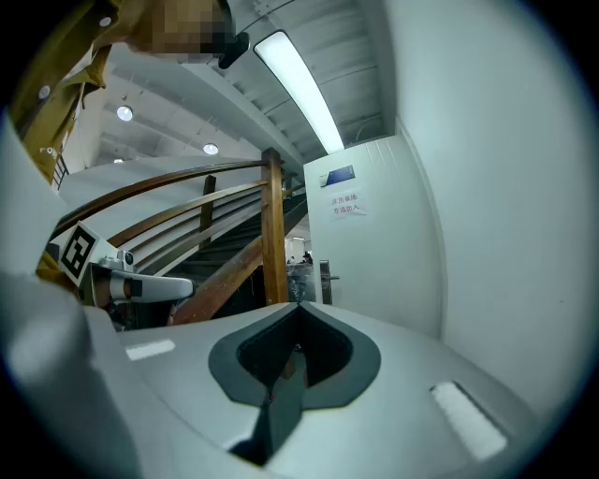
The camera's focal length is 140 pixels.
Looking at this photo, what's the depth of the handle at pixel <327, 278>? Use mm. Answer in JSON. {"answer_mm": 1033}
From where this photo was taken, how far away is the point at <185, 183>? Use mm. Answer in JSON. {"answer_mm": 1704}
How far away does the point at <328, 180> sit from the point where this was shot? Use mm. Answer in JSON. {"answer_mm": 1094}
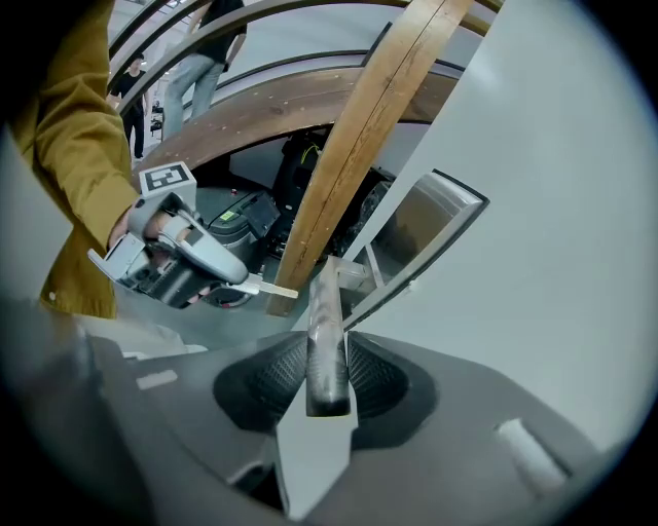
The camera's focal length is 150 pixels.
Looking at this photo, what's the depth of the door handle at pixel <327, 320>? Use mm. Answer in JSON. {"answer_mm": 117}
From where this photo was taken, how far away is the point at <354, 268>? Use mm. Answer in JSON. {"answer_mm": 157}
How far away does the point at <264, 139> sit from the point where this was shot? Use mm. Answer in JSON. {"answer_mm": 484}
